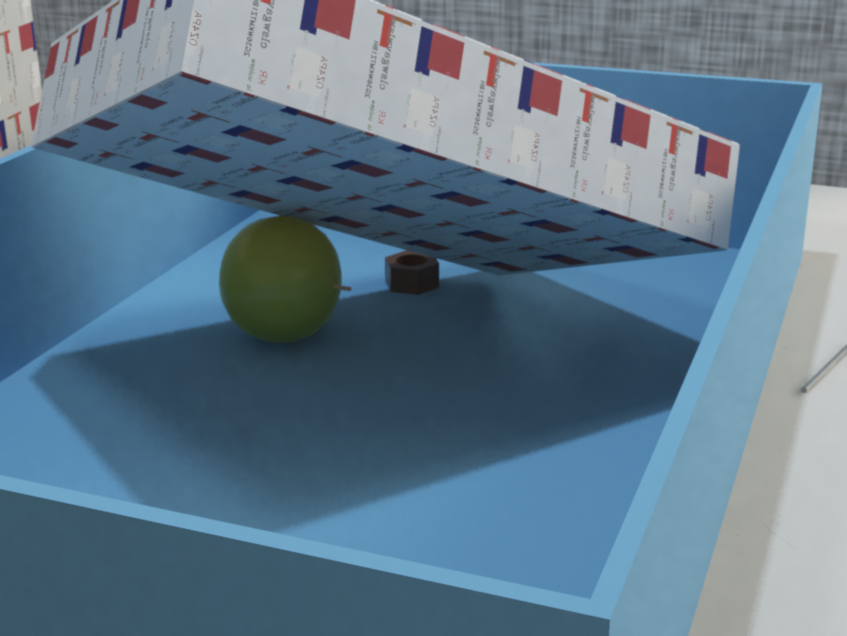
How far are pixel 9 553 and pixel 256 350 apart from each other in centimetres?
36.0

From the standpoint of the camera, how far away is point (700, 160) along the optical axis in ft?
2.18

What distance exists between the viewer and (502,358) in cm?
73.3

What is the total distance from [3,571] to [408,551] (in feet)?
0.67

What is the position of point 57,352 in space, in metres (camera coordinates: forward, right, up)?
(0.745, -0.211, -0.020)

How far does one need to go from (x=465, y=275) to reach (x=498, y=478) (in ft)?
0.85

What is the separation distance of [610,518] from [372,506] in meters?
0.11

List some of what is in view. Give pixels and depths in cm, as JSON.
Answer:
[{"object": "box", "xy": [384, 132], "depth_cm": 55.8}]

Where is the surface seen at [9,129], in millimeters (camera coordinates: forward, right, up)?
(840, -270, 123)

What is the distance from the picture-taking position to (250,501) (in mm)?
595

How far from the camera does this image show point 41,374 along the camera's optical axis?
71.8 centimetres

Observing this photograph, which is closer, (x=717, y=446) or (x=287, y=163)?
(x=717, y=446)

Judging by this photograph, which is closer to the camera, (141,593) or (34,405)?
(141,593)

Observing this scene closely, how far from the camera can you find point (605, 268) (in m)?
0.86

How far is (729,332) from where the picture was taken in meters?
0.50

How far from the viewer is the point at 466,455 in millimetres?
632

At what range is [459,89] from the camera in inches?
22.86
